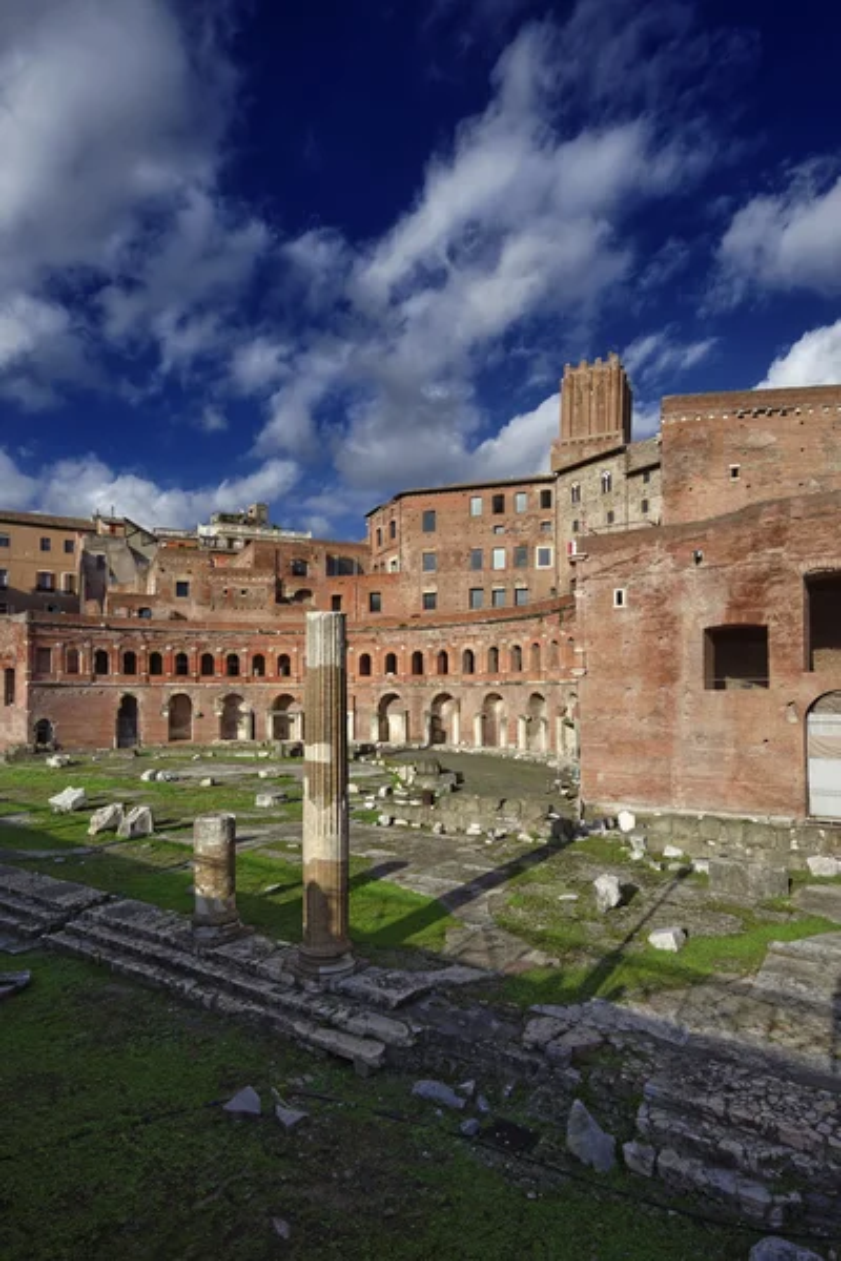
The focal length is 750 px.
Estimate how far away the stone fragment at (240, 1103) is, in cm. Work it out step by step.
Edge pixels: (223, 1105), (261, 1105)
Physical size ≈ 34.9 cm
Size in pixels = 261 - 223 = 38 px
Distance from the camera = focal length · physical size / size in pixels = 750 · 34.9 / 38 = 688.8 cm
